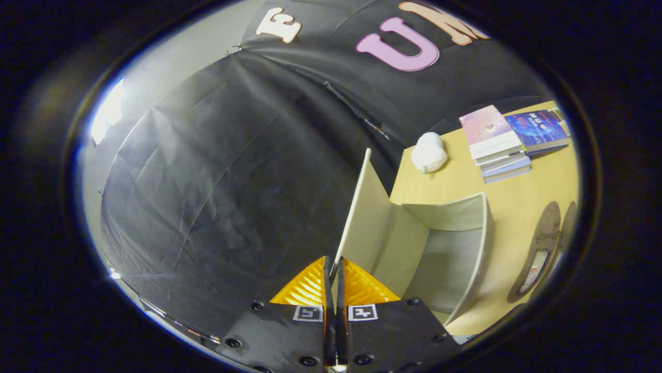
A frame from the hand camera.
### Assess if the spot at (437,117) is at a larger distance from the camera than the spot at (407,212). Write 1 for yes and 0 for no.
1

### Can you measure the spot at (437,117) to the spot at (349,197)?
Approx. 62.3cm

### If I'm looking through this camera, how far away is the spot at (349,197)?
Approx. 72.8cm

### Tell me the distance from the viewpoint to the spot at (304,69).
Approx. 63.8cm

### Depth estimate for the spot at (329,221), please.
Approx. 68.5cm

